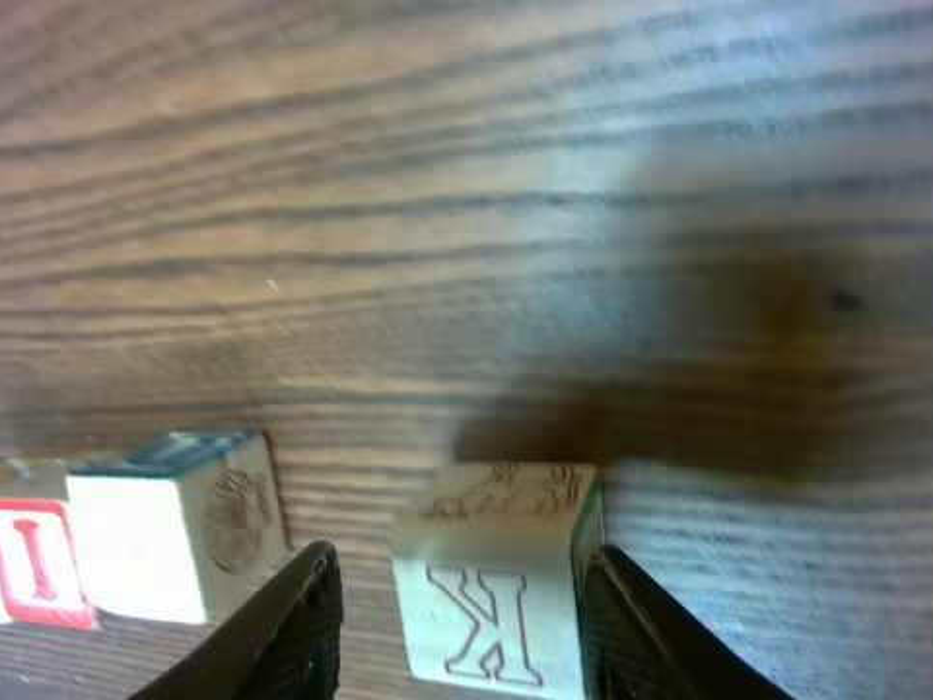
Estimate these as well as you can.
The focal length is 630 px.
Question: Tell me which way, left or right, the TCP should go for the red-line drawing located at (x=518, y=492). Reply in plain English.
Answer: I'd say right.

Question: How far away from the fingertips is the animal block located at (x=496, y=537) in centimetres? Roughly is fine. Reply in plain English.
Answer: About 1 cm.

Question: Would the gripper still be short of the red-line drawing located at (x=518, y=492) after advancing 3.7 cm in the direction it points?
Answer: Nope

